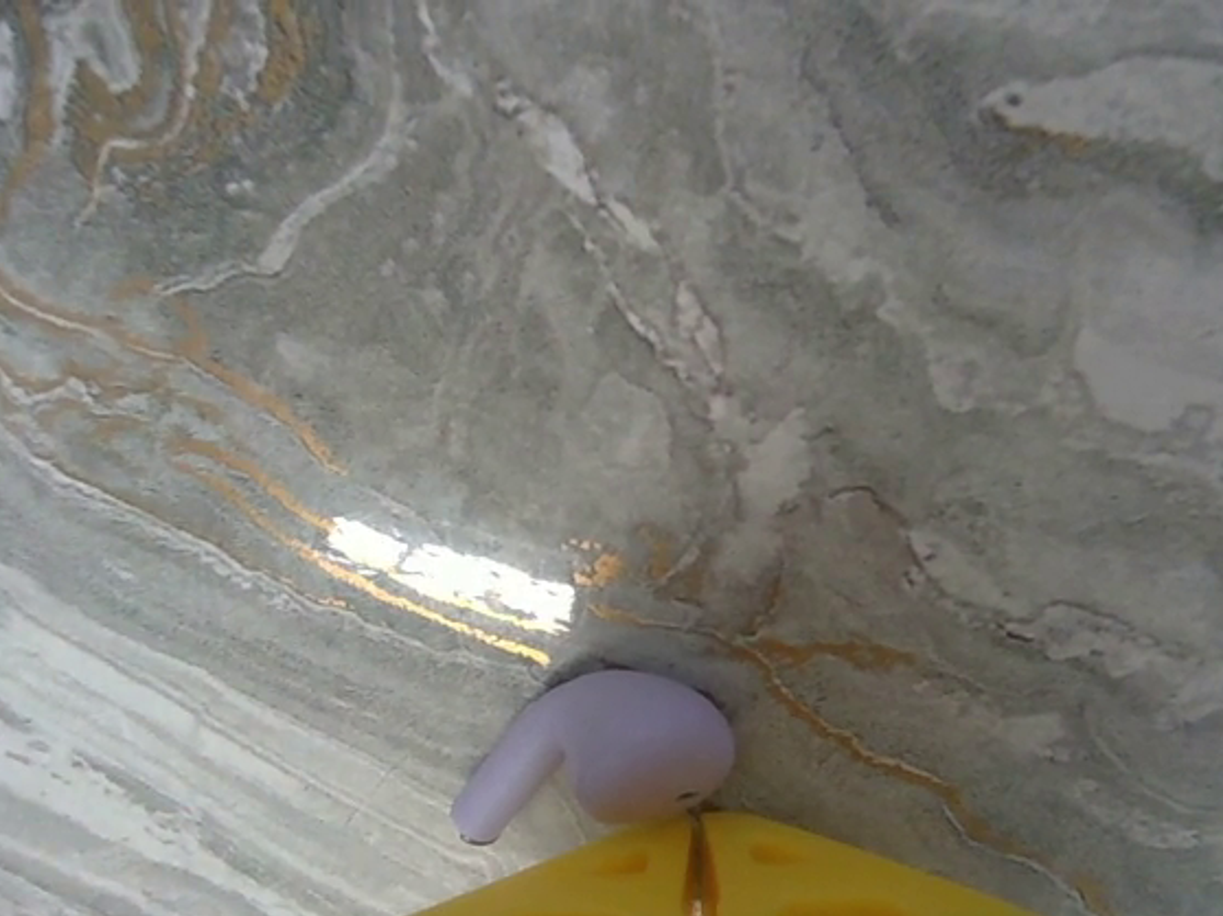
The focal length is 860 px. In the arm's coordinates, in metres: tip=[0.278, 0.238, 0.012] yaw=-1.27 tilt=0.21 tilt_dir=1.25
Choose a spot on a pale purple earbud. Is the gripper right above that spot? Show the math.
Pale purple earbud: pixel (641, 743)
Where the gripper would land: (700, 850)
Error right in the picture ≈ -0.004 m
Error up in the picture ≈ 0.017 m
Picture right, in the arm's axes = (cos(yaw), sin(yaw)) = (cos(-1.27), sin(-1.27)) = (0.296, -0.955)
Picture up, in the arm's axes = (-sin(yaw), cos(yaw)) = (0.955, 0.296)
Move = error right × picture right + error up × picture up = -0.004 × (0.296, -0.955) + 0.017 × (0.955, 0.296) = (0.015, 0.009) m
Target = tip + move = (0.278, 0.238) + (0.015, 0.009) = (0.293, 0.247) m
Length of the move = √(0.015² + 0.009²) = 0.017 m
Lined up (within 0.02 m)? 0.017 < 0.02, so yes
